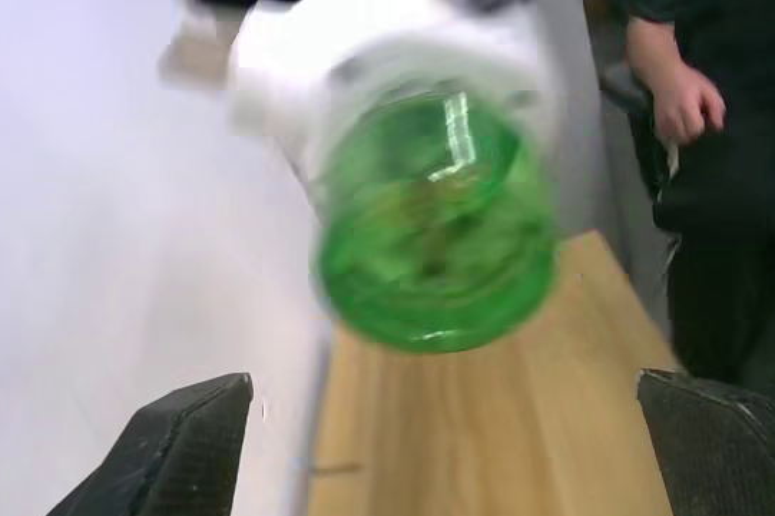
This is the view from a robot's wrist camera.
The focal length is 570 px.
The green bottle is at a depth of 10.4 centimetres.
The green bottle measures 4.2 centimetres across.
